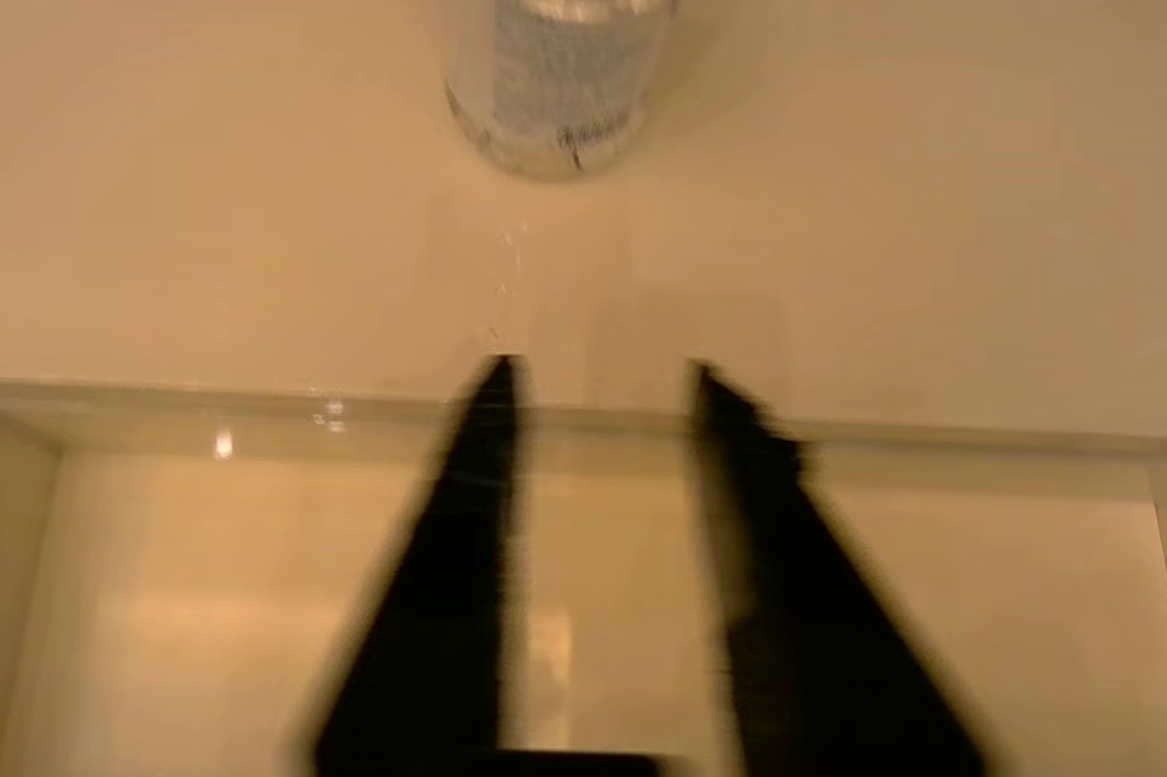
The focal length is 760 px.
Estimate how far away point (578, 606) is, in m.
0.342
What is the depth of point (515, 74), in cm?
22.5
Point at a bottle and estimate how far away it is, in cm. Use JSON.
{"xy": [550, 57], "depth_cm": 21.7}
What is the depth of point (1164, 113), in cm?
28.6
